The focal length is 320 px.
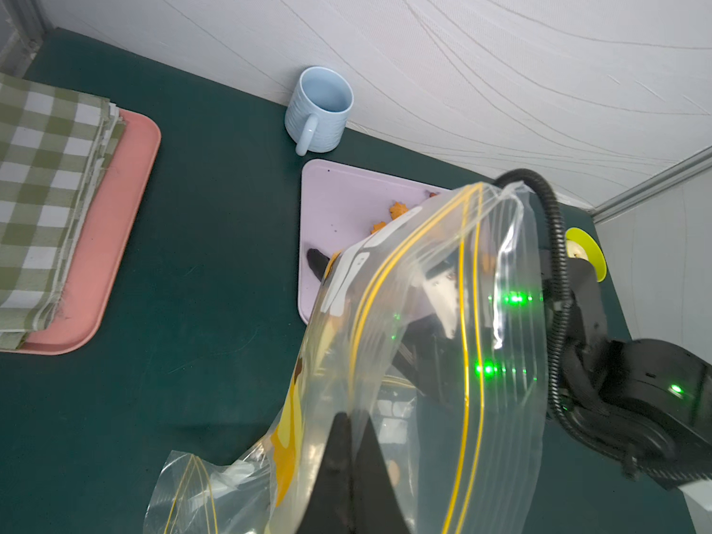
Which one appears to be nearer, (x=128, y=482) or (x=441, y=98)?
(x=128, y=482)

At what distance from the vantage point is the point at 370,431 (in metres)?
0.085

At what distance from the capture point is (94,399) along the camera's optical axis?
1.072 feet

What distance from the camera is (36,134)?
1.243 ft

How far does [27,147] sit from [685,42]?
897 millimetres

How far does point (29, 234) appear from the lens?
344 mm

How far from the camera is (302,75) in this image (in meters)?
0.477

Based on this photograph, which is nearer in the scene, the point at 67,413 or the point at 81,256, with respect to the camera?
the point at 67,413

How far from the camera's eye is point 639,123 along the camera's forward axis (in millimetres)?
595

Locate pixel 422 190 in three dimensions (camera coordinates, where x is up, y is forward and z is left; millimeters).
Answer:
(139, 610, -126)

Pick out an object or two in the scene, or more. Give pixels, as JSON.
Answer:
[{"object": "resealable bag", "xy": [422, 295]}]

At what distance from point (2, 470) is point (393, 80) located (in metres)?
0.640

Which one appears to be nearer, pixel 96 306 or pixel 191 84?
pixel 96 306

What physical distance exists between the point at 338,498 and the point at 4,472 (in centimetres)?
40.3

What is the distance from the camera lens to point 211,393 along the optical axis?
36.9 centimetres

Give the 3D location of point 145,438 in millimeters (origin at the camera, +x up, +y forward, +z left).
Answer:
(-166, 333, 218)

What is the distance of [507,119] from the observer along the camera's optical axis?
1.936 ft

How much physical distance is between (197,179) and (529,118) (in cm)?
58.1
